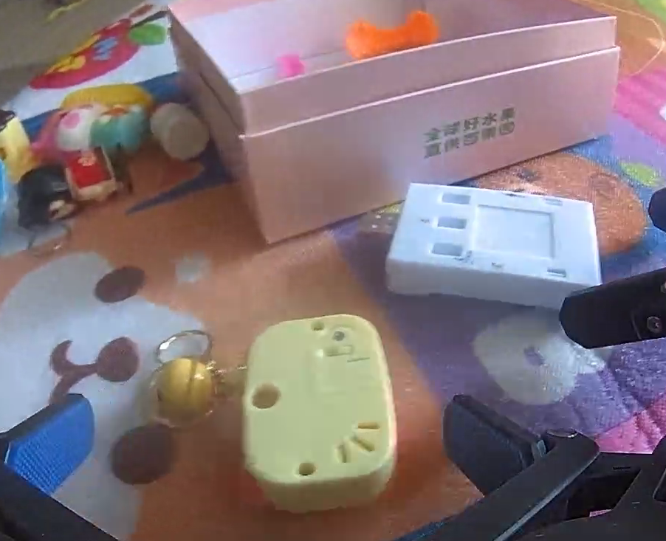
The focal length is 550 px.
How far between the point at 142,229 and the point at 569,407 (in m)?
0.20

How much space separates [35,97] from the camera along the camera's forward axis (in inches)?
16.15

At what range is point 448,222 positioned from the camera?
8.11 inches

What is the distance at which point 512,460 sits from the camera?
103 mm

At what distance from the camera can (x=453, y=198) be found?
0.21 meters

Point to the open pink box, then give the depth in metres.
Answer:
(404, 125), 0.222 metres

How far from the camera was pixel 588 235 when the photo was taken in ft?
0.63

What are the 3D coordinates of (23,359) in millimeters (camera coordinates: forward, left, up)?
(197, 124, -37)

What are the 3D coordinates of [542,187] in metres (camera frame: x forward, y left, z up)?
(0.248, -0.100, 0.038)

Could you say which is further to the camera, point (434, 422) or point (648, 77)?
point (648, 77)

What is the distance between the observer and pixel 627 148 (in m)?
0.27

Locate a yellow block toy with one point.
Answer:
(320, 417)

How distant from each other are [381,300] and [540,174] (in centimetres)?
11.3

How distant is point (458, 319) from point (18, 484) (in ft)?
0.51

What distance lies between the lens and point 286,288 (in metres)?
0.22

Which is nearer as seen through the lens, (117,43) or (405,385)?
(405,385)

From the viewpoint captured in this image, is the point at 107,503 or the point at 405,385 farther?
the point at 405,385

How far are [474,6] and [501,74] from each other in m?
0.15

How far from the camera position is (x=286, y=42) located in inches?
14.72
